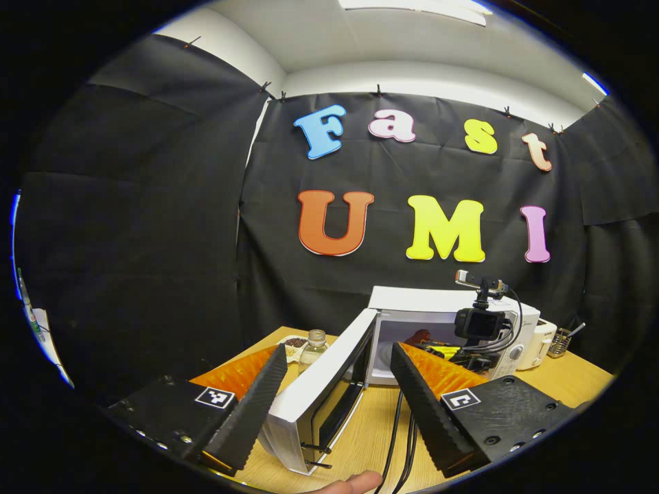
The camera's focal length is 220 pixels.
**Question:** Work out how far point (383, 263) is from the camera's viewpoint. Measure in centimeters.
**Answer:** 80.7

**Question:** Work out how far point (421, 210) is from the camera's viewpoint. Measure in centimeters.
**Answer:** 80.6

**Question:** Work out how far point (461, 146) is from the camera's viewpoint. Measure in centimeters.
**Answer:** 79.1

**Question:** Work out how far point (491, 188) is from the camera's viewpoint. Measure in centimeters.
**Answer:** 75.0

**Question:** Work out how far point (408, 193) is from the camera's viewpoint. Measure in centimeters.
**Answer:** 82.3

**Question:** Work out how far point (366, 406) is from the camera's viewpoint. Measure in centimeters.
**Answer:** 32.6

